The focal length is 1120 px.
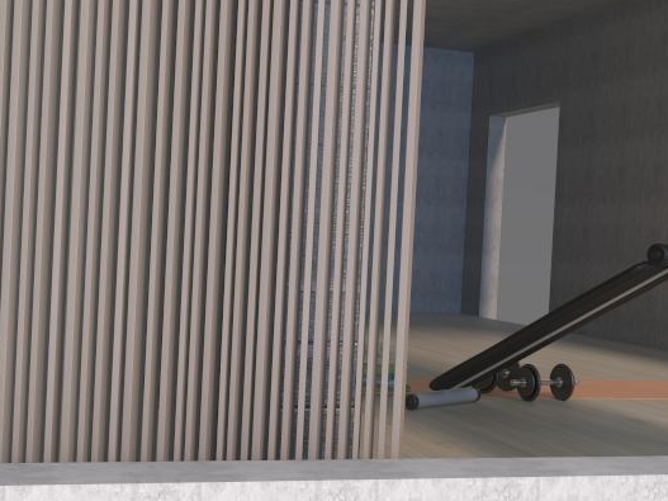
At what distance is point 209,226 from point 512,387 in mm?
3549

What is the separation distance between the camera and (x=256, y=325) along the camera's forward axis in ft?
7.42

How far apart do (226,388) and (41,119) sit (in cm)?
63

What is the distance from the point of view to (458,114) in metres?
11.9

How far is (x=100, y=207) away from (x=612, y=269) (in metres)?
7.57

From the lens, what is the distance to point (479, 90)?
11.8 m

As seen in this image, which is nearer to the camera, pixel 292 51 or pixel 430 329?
pixel 292 51

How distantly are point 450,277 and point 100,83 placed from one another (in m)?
9.97

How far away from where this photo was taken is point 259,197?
2.21 meters

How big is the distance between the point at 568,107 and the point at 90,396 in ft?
27.6

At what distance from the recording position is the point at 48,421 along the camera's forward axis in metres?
2.09

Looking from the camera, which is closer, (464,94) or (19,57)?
(19,57)

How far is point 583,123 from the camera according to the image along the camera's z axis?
32.0 feet

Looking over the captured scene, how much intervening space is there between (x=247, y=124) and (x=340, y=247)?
308 mm

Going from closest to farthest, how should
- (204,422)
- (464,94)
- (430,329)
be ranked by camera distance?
1. (204,422)
2. (430,329)
3. (464,94)

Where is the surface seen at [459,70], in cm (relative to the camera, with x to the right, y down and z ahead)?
(132, -190, 1190)

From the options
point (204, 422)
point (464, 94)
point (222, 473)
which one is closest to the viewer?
point (222, 473)

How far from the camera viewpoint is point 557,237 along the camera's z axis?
33.1 ft

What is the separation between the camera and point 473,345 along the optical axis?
8066 millimetres

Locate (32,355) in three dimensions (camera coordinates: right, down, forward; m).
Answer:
(-0.56, 0.20, 2.08)

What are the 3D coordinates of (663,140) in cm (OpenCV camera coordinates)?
(251, -84, 862)

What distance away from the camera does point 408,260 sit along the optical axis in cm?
232

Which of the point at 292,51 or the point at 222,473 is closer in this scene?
the point at 222,473
